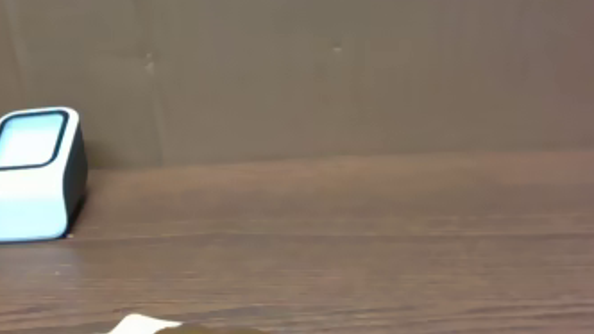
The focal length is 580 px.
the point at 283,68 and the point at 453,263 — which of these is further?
the point at 283,68

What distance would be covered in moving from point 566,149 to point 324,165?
23.5 centimetres

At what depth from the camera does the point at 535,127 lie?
623mm

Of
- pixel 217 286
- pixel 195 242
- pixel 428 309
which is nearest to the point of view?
pixel 428 309

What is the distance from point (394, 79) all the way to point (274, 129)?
0.426ft

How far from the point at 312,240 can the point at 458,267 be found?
0.367ft

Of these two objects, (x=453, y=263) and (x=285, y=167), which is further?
(x=285, y=167)

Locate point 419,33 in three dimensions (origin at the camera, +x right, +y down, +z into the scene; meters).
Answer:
(0.113, -0.128, 0.589)

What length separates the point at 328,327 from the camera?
385mm

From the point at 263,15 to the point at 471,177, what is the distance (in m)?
0.251

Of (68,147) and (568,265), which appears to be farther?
(68,147)

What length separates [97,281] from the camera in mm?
437

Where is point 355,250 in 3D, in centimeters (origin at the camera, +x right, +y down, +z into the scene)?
(4.3, 6.6, 46.9)

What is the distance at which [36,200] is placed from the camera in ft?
1.582

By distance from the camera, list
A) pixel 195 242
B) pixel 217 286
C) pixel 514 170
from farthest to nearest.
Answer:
pixel 514 170, pixel 195 242, pixel 217 286

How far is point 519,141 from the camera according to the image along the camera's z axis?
0.629 m

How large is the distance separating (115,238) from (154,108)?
17.5 cm

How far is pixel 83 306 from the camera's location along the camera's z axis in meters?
0.409

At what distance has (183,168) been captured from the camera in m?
0.630

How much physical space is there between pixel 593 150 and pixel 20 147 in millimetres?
552

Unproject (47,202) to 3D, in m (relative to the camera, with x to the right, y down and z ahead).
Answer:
(-0.220, 0.031, 0.484)

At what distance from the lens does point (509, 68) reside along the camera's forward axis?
1.977ft

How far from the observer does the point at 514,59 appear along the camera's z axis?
600 mm
